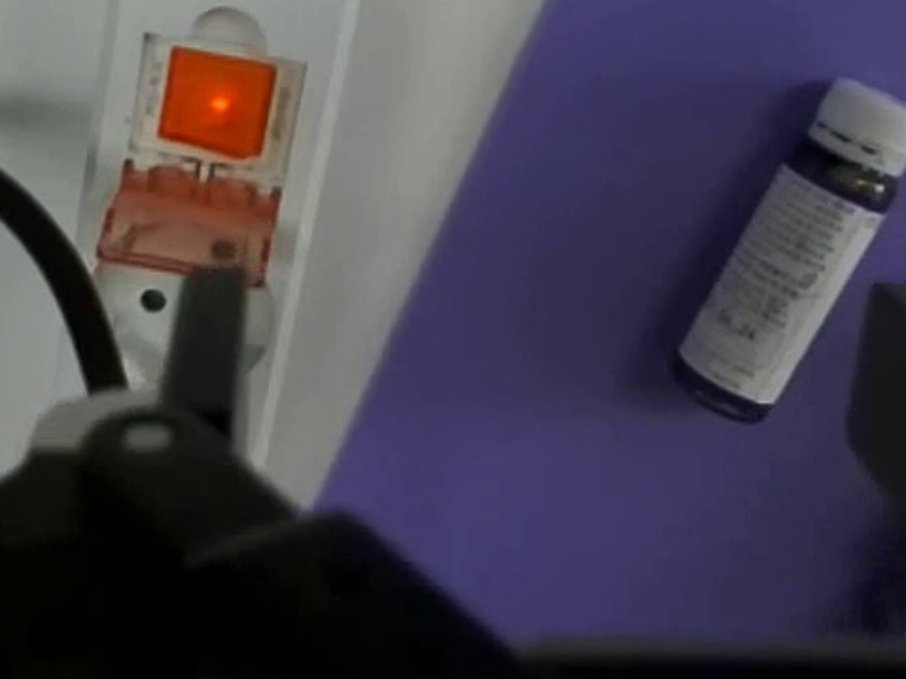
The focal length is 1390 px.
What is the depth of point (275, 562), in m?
0.095
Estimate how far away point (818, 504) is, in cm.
34.8
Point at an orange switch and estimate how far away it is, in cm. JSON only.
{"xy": [218, 86], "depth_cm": 27.8}
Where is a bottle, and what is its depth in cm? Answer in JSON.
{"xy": [833, 190], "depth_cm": 29.8}
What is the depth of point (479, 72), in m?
0.315
